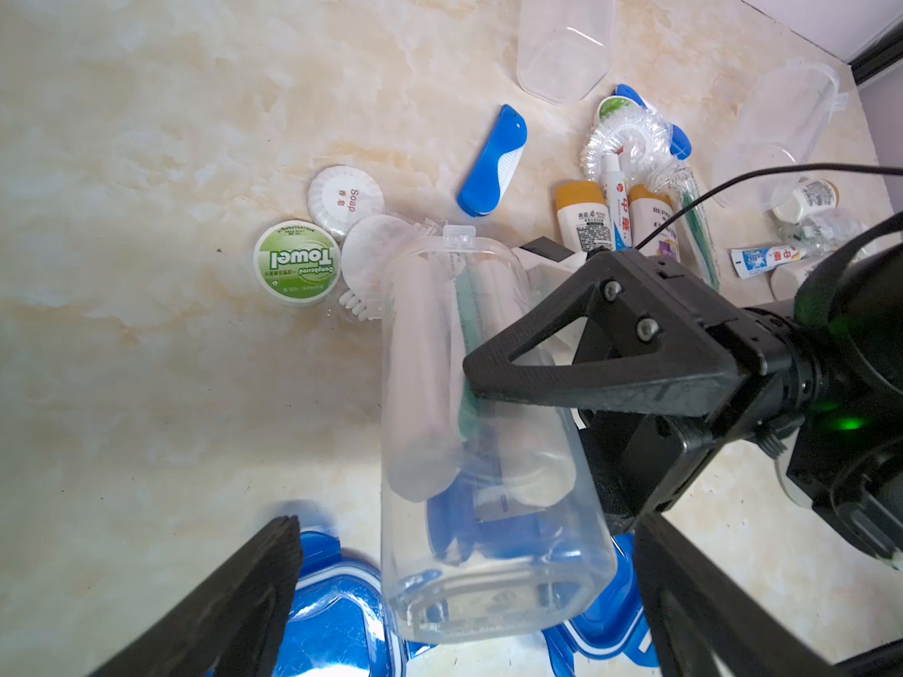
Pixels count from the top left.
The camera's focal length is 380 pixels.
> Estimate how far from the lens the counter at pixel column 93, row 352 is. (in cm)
17.9 cm
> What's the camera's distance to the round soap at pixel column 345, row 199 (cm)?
23.8 cm
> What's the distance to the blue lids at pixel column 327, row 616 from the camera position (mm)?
189 mm
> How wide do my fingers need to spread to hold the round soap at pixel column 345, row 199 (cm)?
4.6 cm
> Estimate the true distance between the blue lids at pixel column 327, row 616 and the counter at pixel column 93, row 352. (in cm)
16.4 cm
